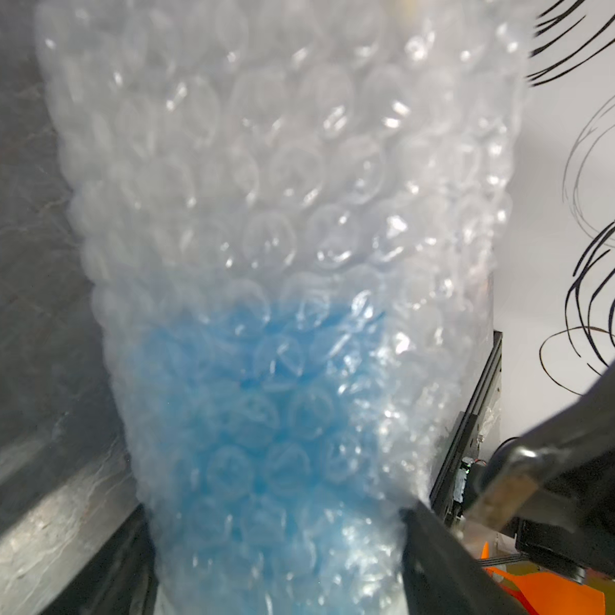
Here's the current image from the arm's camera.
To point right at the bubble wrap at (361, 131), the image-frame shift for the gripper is up.
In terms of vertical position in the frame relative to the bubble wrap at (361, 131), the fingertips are further down.
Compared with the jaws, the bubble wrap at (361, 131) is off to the right.
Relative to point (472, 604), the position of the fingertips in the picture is higher.
